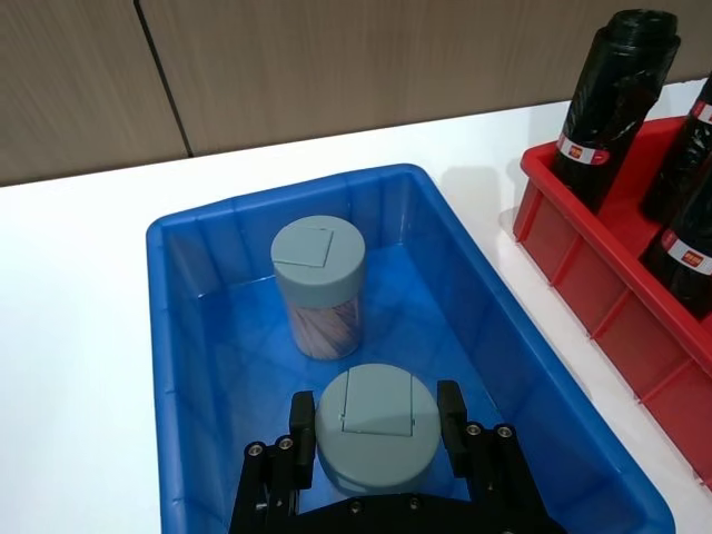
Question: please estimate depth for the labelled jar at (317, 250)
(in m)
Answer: Maybe 0.217 m.

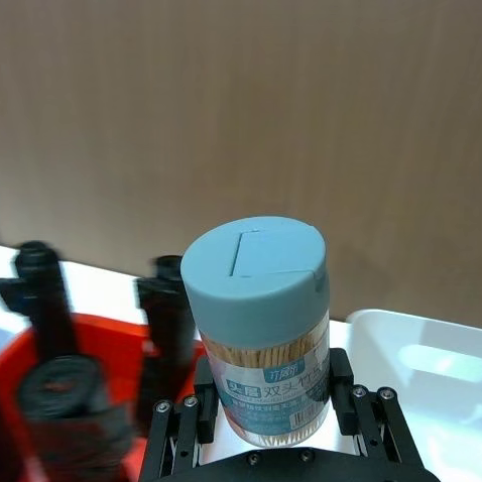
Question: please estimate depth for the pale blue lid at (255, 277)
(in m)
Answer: Maybe 0.112 m.

